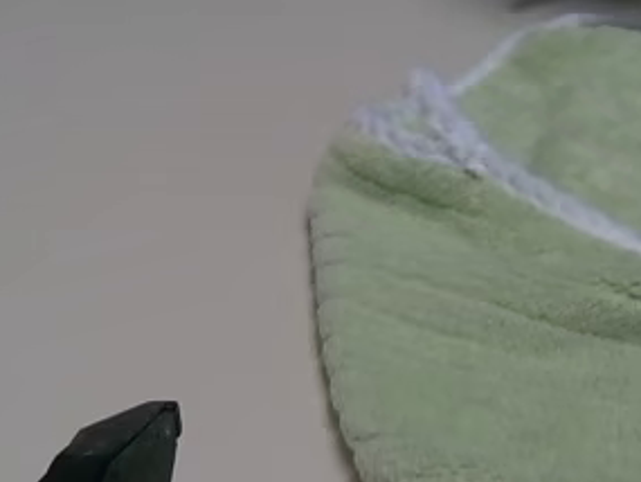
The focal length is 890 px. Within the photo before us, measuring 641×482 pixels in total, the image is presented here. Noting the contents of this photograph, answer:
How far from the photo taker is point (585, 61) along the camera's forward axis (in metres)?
0.39

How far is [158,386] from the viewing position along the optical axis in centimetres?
26.3

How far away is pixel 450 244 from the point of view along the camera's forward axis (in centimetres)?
27.4

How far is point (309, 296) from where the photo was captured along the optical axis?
29.2cm

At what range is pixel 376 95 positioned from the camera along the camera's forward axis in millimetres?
407

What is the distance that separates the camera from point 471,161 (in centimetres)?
28.6

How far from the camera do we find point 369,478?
210 mm

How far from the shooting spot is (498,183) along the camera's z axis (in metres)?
0.28

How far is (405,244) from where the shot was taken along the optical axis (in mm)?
273
